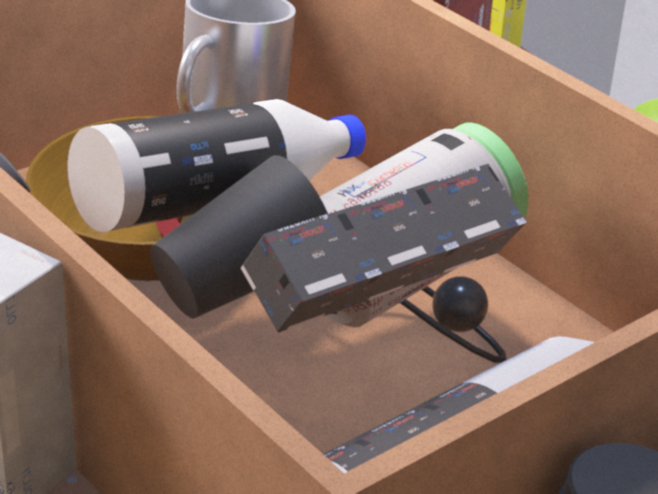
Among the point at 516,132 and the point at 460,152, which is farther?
the point at 516,132

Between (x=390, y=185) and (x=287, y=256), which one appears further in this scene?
(x=390, y=185)

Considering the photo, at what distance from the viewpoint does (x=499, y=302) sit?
3.627ft

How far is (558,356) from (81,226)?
411 millimetres

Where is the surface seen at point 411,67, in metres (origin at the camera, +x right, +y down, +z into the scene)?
(0.065, -0.141, 1.167)

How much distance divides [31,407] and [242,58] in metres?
0.353

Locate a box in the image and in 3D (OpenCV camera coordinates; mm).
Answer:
(380, 246), at (30, 0, 881)

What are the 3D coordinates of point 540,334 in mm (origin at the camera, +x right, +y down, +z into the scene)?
(153, 63, 1075)

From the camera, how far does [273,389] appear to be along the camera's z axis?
1011mm

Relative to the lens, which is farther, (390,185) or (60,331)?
(390,185)

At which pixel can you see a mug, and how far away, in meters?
[234, 53], 1.113 meters

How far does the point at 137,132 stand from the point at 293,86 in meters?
0.397

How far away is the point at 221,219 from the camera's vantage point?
2.979 ft

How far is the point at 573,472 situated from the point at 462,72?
0.422 meters

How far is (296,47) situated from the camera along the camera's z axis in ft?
4.211

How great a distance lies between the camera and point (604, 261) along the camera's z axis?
1066 mm

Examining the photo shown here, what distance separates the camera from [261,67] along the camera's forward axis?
3.687 feet

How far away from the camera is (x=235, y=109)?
984mm

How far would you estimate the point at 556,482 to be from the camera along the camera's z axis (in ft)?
2.673
